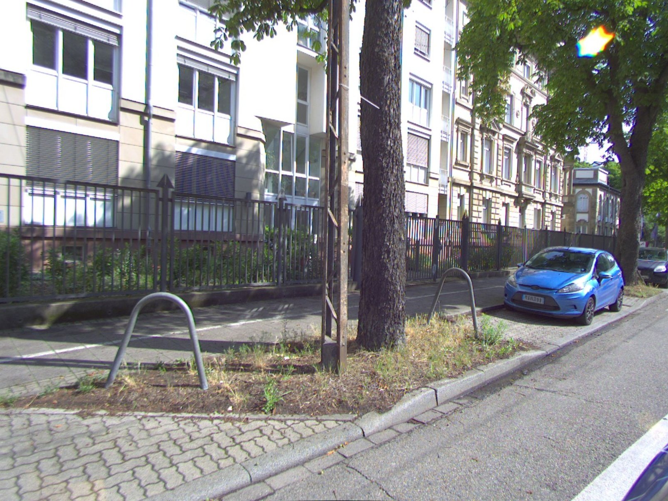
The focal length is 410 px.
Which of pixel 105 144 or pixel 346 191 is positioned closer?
pixel 346 191

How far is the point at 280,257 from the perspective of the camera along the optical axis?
8.93 m

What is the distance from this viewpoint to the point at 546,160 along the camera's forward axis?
34.3 metres

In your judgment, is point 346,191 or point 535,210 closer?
point 346,191

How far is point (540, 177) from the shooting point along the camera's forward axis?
112 feet

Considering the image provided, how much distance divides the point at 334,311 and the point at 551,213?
110 feet

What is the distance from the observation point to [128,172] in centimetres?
1222

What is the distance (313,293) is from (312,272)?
0.50 meters

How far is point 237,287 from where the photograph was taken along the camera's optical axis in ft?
27.8

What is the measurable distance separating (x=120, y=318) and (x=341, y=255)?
421cm

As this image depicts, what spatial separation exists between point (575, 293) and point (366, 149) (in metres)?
5.64

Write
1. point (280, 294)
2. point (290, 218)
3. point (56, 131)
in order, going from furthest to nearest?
point (290, 218), point (56, 131), point (280, 294)

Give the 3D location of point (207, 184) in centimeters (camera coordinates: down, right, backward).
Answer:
(-213, -425, -1393)

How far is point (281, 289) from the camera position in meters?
8.79

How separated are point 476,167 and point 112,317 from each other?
23805 millimetres

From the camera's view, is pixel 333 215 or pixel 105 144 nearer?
pixel 333 215

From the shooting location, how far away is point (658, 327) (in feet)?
25.9

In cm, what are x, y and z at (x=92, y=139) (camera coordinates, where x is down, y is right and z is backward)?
(-297, -672, -1163)

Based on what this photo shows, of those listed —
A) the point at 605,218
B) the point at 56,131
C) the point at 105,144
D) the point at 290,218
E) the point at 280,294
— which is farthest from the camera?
the point at 605,218

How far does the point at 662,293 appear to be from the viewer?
12517mm

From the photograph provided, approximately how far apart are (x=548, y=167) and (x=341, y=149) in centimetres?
3562

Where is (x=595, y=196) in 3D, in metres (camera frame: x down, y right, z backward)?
(-5.77, 28.94, -45.22)

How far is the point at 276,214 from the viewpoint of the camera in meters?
8.82
